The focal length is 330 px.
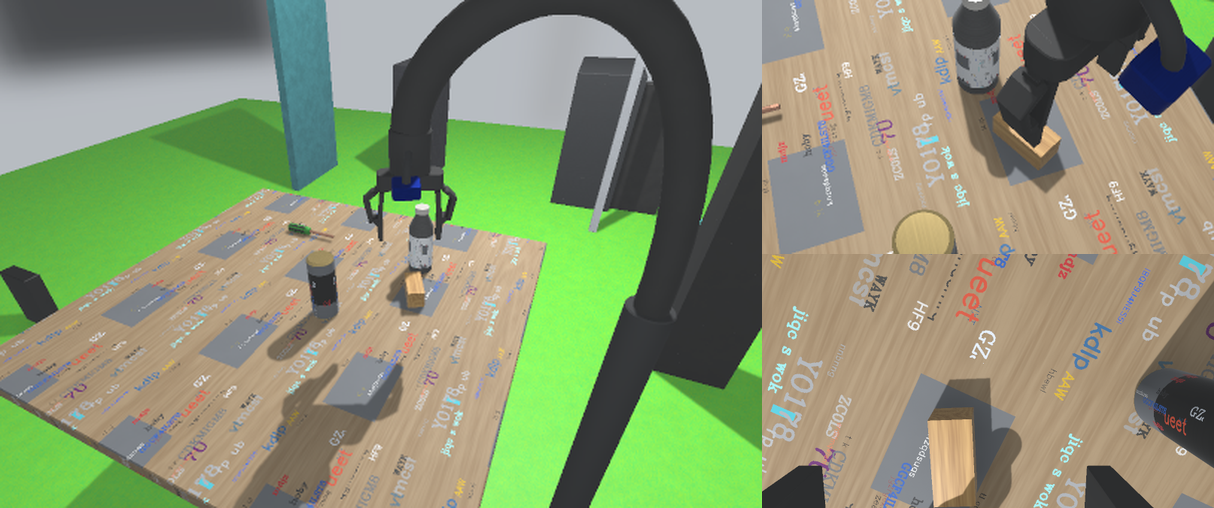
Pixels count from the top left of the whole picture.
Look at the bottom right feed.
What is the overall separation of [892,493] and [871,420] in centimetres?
7.4

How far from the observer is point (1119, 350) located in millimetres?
286

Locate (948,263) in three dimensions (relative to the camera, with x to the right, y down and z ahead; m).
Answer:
(-0.033, -0.097, 0.271)

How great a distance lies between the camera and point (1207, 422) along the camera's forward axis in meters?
0.196

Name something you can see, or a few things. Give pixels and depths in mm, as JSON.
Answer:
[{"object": "can", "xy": [1185, 412], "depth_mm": 218}, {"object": "block", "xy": [953, 457], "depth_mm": 266}]

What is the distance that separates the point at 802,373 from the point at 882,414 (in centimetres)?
7.8

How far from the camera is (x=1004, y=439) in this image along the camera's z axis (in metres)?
0.301

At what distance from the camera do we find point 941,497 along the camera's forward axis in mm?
272

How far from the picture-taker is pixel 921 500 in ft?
1.023

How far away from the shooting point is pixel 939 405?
295 mm

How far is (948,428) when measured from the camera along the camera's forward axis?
0.261 m

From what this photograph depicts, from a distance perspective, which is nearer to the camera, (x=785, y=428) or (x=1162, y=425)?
(x=1162, y=425)

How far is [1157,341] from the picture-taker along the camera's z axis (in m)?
0.284

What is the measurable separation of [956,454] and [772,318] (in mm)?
195

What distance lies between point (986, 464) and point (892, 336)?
5.56 inches

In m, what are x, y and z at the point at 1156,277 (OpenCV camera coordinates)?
(0.139, -0.085, 0.274)

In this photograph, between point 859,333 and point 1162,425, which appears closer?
point 1162,425
